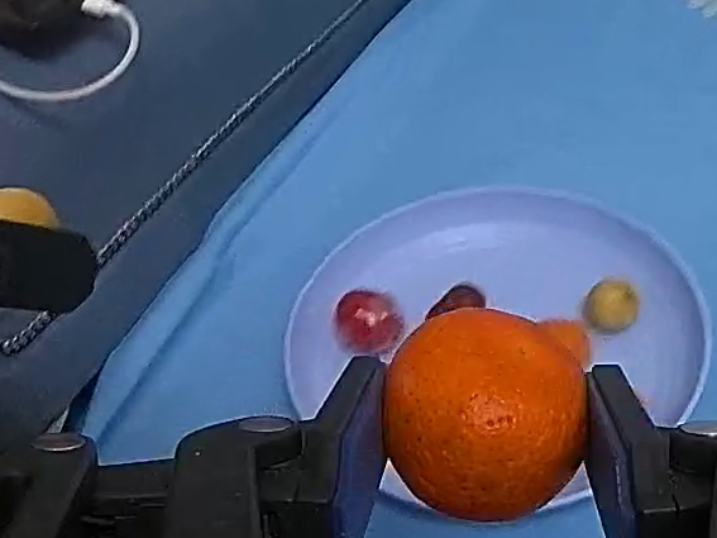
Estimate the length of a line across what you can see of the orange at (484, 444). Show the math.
Physical size ≈ 3.2 cm
Edge pixels: (484, 309), (484, 520)
Size in pixels = 520 - 309 = 211 px
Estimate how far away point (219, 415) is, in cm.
43.5
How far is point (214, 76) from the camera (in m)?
0.537
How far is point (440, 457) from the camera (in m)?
0.128
